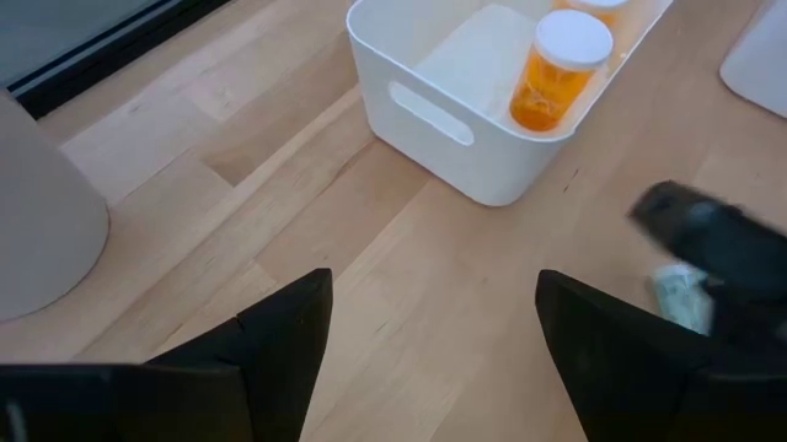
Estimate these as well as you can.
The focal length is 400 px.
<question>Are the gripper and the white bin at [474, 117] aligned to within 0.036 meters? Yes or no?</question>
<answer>No.</answer>
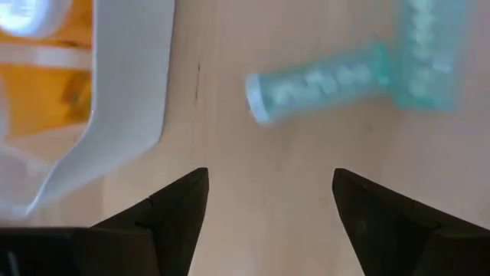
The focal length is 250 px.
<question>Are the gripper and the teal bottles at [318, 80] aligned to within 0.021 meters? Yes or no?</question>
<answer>No.</answer>
